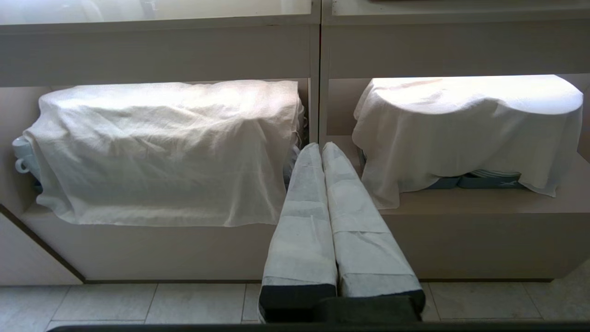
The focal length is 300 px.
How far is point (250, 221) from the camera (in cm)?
83.1
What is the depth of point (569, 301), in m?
1.049
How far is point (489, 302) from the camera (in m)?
1.049
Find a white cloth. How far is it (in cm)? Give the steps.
Position in the image: (160, 153)
Edge pixels: (34, 153), (287, 153)
Size in pixels = 287 - 34 = 253 px
True size ≈ 68.8 cm
Distance = focal length × true size / size in pixels = 300 × 68.8 / 253 = 81.6 cm
